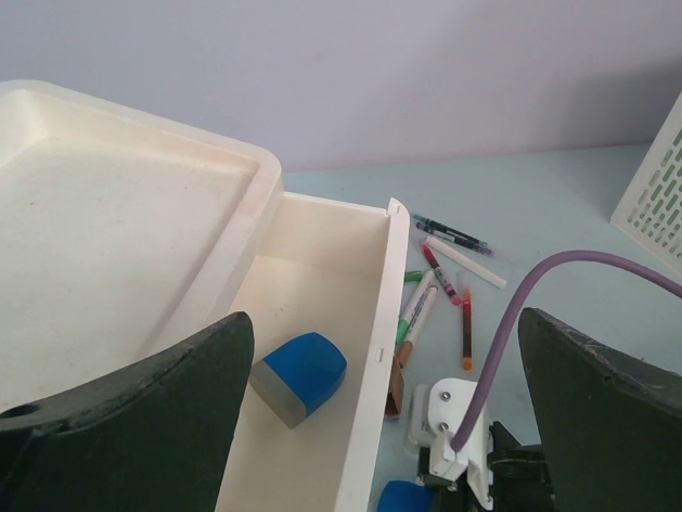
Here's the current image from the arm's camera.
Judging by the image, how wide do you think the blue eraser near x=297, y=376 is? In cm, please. 5.5 cm
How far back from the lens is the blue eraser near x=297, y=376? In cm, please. 28.3 cm
